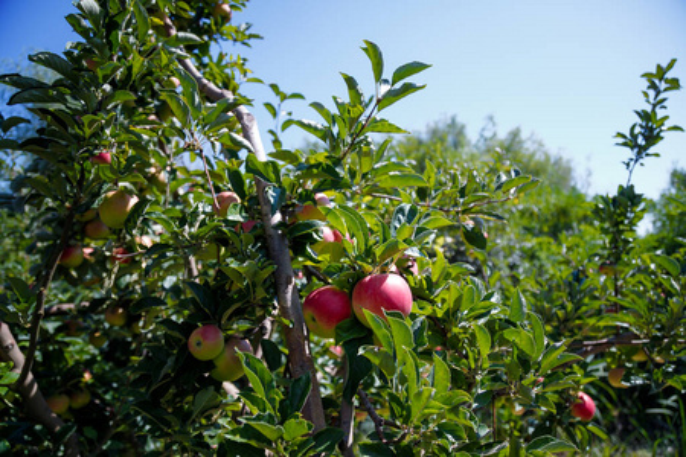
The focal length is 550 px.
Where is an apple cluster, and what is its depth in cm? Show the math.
Pixel: (218, 351)
Opposite edges: (194, 331), (243, 370)
Apparent size = sqrt((243 - 194)^2 + (370 - 331)^2) = 63 px
Actual size: about 8.9 cm
Distance = focal length * actual size / apparent size = 550 * 8.9 / 63 = 77.7 cm
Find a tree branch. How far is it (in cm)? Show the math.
Pixel: (276, 249)
Opposite edges: (166, 17), (325, 425)
Apparent size = sqrt((325 - 166)^2 + (425 - 17)^2) = 438 px
Actual size: about 61.6 cm
Distance = focal length * actual size / apparent size = 550 * 61.6 / 438 = 77.4 cm
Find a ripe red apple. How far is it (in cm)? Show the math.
Pixel: (381, 296)
Opposite edges: (352, 300), (410, 290)
Apparent size = sqrt((410 - 352)^2 + (300 - 290)^2) = 59 px
Actual size: about 7.1 cm
Distance = focal length * actual size / apparent size = 550 * 7.1 / 59 = 66.2 cm
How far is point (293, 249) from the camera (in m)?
0.809
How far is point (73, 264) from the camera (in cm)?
119.3
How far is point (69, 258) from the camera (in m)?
1.186
